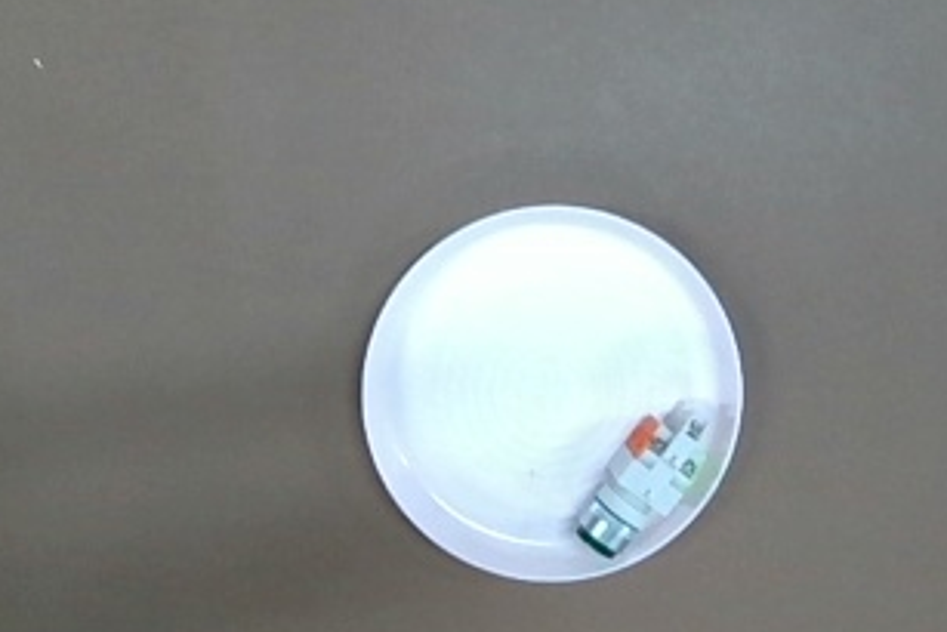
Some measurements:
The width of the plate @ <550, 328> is 18.5 centimetres.
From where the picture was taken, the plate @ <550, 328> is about 59.0 centimetres away.
